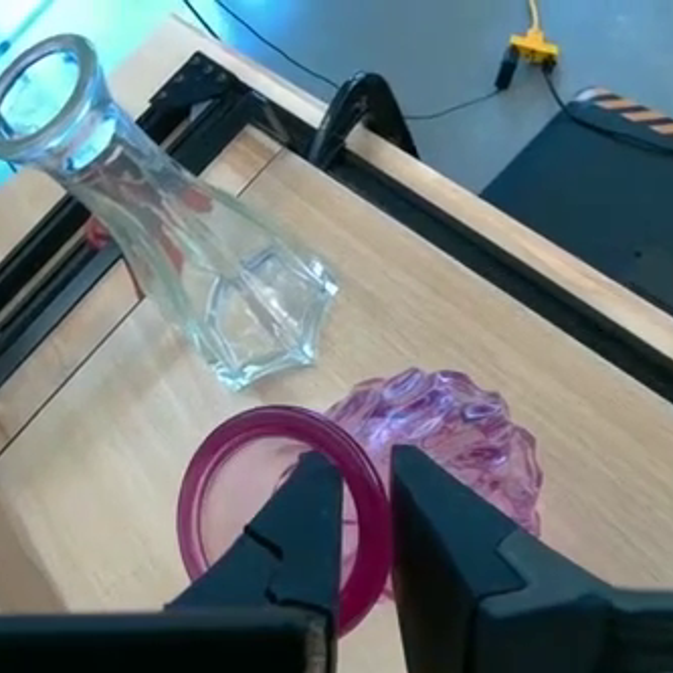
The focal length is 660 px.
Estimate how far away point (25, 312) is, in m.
0.536
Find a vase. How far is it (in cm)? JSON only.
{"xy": [239, 285], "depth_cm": 23.5}
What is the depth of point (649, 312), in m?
0.349
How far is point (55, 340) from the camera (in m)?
0.523
